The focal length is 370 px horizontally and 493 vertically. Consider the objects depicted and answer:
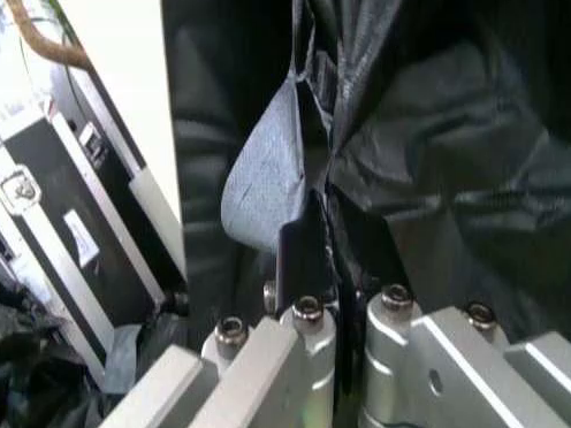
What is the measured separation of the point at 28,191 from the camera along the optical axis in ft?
3.075

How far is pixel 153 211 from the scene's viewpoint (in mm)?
1033

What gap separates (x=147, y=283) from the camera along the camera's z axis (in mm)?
1044

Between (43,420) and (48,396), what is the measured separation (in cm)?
3.6

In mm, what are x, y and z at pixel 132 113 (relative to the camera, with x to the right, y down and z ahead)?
(-247, -122, 600)

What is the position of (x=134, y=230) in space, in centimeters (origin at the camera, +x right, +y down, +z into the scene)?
(-42.4, 3.5, 104.2)

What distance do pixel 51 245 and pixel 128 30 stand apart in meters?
0.588

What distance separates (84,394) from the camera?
2.810 feet

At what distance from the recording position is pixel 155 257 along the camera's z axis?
1.068 metres

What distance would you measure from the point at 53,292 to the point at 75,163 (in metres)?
0.266

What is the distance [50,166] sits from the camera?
3.209 ft

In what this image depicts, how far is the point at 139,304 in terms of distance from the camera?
3.359ft

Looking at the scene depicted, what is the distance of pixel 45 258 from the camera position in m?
0.912

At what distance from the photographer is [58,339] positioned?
2.872 ft

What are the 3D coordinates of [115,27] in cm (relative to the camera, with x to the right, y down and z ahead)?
(-25.3, -20.8, 54.9)
